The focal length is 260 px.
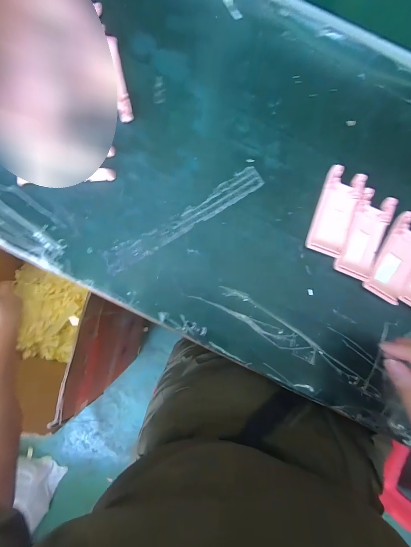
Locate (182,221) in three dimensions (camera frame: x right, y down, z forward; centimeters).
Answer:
(-2.6, -6.0, 30.1)

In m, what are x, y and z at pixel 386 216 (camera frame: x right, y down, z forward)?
(0.210, -0.066, 0.301)

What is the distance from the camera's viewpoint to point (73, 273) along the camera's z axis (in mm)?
290

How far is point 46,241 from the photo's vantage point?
0.29m

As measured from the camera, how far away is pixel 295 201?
0.31 m

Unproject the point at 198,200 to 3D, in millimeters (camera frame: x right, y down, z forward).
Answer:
(-8, -86, 304)

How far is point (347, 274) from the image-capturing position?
295mm

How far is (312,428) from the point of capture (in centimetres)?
31.4

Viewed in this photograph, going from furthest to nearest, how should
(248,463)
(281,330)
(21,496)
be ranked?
1. (21,496)
2. (281,330)
3. (248,463)

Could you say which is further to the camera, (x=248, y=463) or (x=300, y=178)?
(x=300, y=178)

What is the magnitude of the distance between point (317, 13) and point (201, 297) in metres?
0.39

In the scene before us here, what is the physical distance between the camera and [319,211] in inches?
11.96

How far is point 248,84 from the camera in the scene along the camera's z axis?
1.051 ft

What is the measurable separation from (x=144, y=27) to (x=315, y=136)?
249 mm

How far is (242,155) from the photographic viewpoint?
31.3 cm

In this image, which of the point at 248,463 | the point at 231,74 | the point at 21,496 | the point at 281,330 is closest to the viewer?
the point at 248,463

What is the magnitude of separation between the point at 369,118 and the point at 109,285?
1.223ft

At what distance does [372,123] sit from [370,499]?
1.534ft

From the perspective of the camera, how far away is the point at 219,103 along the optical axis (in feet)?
1.04

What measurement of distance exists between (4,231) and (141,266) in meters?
0.16

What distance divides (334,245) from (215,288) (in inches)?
5.70

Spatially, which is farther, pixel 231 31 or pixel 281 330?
pixel 231 31
